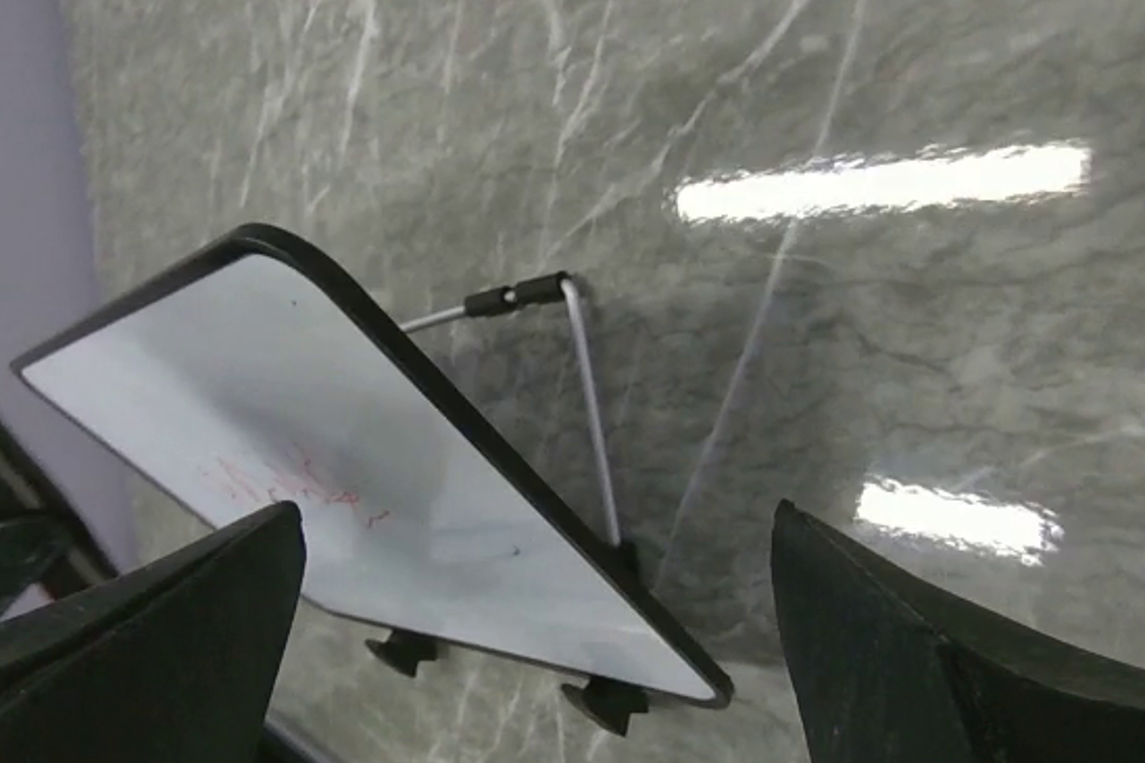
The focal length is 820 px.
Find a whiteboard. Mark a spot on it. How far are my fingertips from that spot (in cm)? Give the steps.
Where the fingertips would meet: pixel (533, 523), depth: about 14.9 cm
Whiteboard: pixel (297, 426), depth: about 25.0 cm
Forward = object depth - fingertip depth = 25.0 - 14.9 = 10.1 cm
Right of the fingertips: about -7.6 cm
Down from the fingertips: about -1.7 cm
Distance = sqrt(forward^2 + right^2 + down^2) = sqrt(10.1^2 + (-7.6)^2 + (-1.7)^2) = 12.8 cm
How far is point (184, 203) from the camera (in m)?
0.58
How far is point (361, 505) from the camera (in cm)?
28.2
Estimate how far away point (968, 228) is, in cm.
22.0
